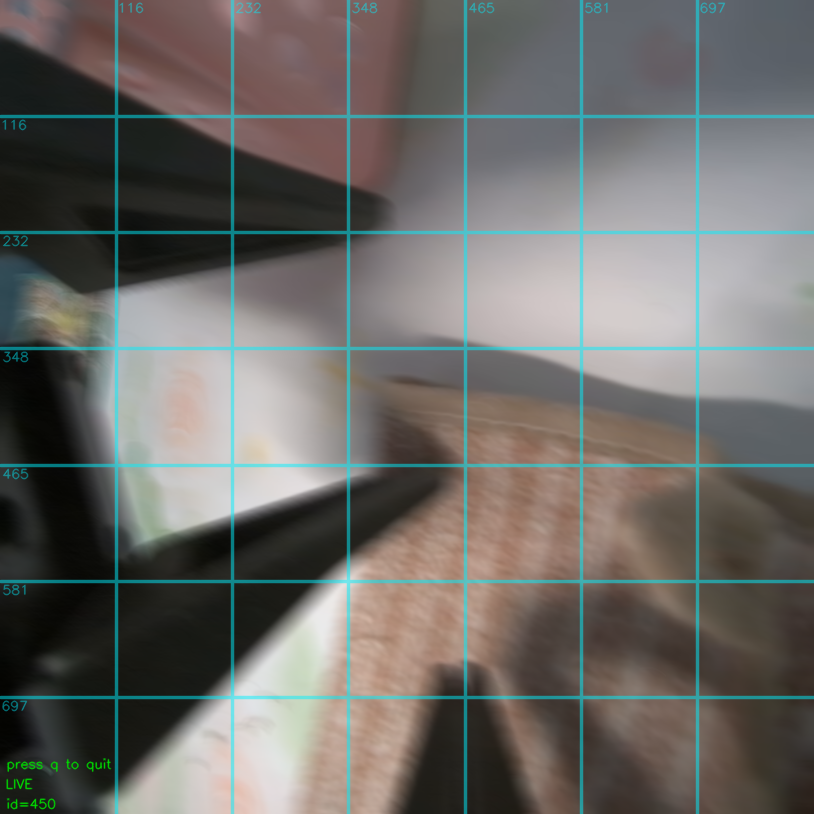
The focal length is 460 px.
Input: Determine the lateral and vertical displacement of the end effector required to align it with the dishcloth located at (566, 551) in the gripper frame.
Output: 26 mm to the right, 19 mm up
